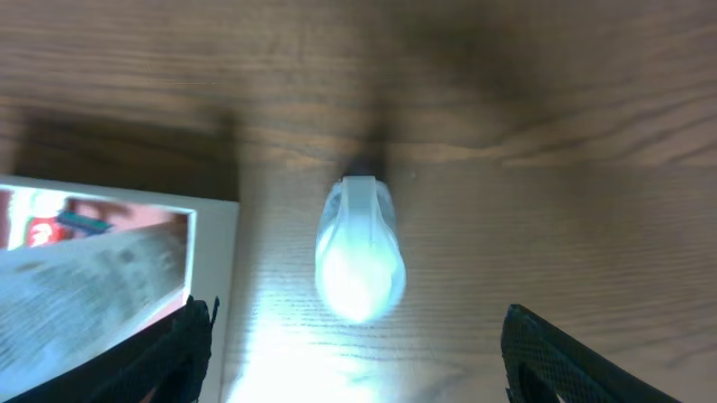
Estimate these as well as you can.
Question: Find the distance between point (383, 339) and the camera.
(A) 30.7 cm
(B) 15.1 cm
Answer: (A)

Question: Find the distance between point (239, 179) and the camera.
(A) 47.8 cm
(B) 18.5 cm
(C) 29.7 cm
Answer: (C)

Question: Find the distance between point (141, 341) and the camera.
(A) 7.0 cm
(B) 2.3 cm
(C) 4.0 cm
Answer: (A)

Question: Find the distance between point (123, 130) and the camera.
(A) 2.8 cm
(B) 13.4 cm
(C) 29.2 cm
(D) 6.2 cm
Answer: (C)

